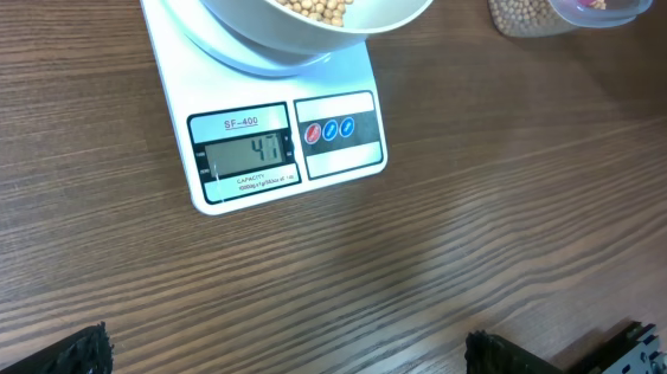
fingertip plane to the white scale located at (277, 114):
185 mm
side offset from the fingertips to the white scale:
left: 14 mm
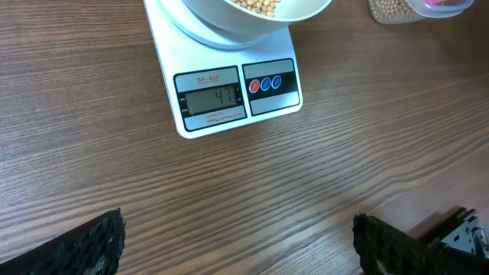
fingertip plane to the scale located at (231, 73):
185 mm
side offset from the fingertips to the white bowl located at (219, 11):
left: 19 mm
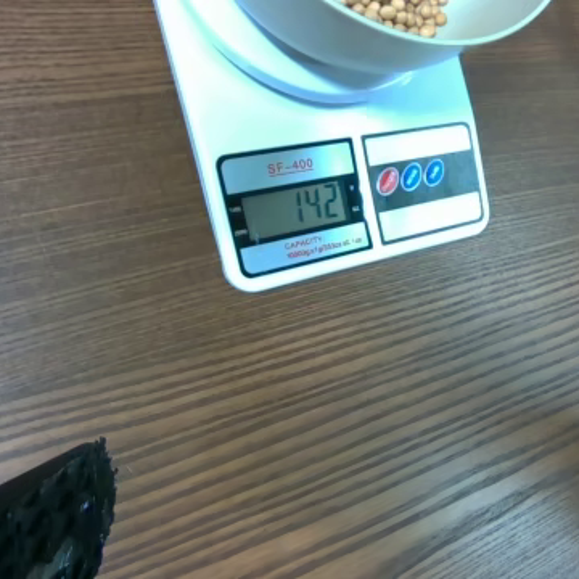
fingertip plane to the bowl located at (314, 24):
136 mm
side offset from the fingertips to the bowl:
left: 19 mm
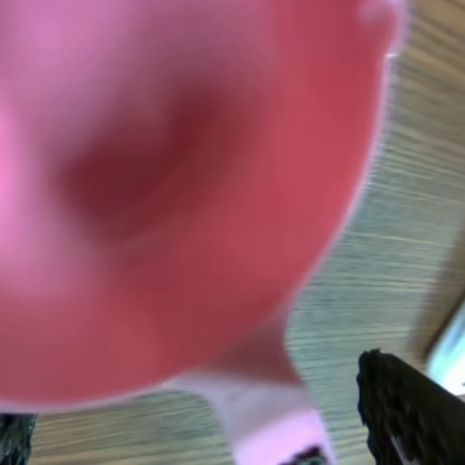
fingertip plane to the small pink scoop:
9 mm
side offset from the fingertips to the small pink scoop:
left: 25 mm
